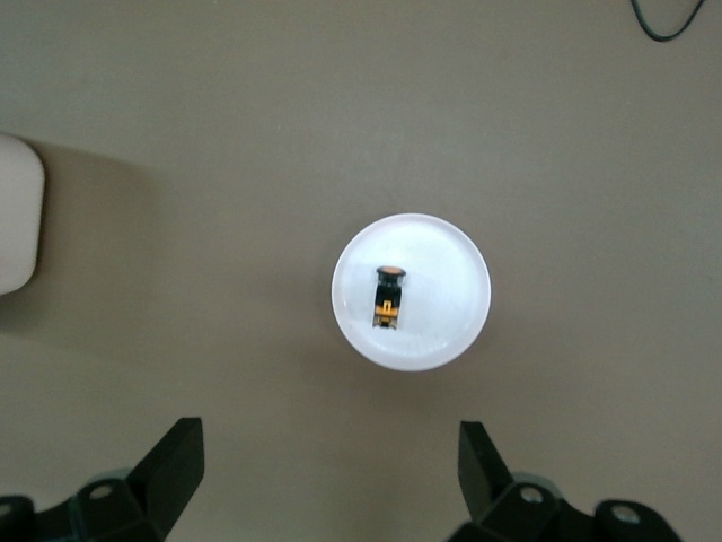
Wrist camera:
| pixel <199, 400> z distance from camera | 22 in |
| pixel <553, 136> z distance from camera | 20 in |
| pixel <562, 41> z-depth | 19 in |
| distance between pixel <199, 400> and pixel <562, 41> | 24 in |
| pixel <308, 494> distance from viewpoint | 23 in |
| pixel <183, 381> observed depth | 22 in |
